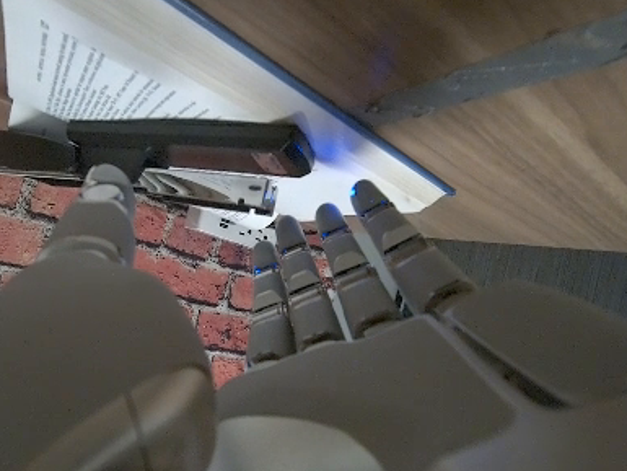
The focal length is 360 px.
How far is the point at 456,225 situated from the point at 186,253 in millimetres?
415

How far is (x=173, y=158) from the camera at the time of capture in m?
0.20

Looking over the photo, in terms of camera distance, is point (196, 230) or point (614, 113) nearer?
point (614, 113)

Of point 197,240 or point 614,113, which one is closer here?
point 614,113

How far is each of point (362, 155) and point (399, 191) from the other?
4.4 cm

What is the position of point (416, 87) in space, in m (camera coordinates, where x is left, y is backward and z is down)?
(-0.036, -0.146, -0.050)

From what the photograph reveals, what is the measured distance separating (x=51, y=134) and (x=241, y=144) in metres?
0.15

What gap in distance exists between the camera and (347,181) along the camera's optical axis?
0.749 ft

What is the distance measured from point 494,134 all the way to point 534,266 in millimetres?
1466

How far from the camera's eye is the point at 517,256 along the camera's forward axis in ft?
4.92

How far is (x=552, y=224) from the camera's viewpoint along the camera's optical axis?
10.17 inches

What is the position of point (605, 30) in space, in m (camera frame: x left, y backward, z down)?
(-0.070, -0.108, -0.046)

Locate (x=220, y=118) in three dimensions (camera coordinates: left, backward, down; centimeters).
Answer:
(4.7, -17.7, -5.3)

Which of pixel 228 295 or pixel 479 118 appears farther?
pixel 228 295

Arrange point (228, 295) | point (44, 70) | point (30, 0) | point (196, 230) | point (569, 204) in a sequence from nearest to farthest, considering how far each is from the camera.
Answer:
1. point (30, 0)
2. point (44, 70)
3. point (569, 204)
4. point (196, 230)
5. point (228, 295)

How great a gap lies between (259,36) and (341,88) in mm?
40

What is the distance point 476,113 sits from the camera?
15.5 centimetres

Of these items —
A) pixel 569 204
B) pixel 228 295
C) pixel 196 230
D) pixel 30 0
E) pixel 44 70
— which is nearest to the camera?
pixel 30 0

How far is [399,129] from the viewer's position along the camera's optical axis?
18.1 cm

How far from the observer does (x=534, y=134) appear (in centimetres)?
16.2

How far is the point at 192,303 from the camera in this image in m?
0.58

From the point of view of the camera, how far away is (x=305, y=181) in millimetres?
237

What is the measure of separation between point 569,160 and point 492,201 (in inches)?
2.81
